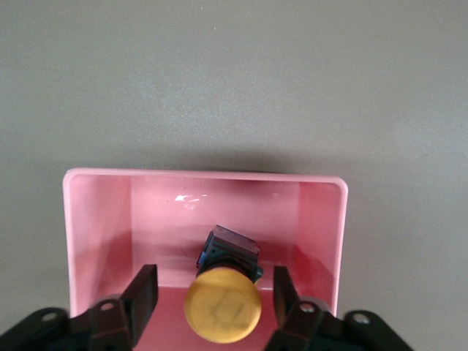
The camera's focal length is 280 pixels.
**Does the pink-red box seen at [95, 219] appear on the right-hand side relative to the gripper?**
No

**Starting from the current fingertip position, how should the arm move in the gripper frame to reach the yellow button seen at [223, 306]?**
0.2 in to the right; 0.0 in down; 1.0 in back

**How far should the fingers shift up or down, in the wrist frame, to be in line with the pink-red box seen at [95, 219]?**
1.3 in up

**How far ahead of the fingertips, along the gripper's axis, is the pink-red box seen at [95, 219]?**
Approx. 0.3 in

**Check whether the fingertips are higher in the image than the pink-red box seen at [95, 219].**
No

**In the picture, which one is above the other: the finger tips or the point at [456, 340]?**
The finger tips

